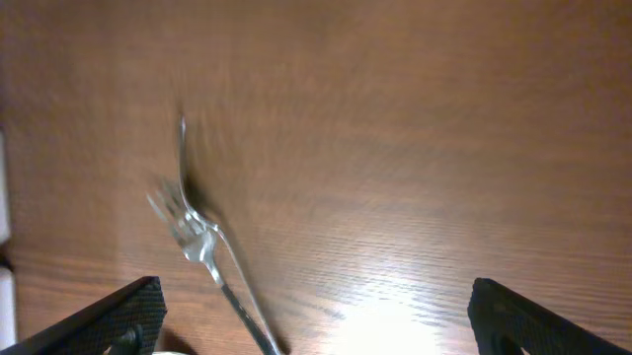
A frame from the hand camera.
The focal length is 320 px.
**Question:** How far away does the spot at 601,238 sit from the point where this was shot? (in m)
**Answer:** 0.220 m.

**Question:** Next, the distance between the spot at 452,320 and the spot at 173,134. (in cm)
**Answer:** 23.6 cm.

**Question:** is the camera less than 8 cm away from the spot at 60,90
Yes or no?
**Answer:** No.

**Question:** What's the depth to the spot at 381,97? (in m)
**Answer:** 0.201 m.

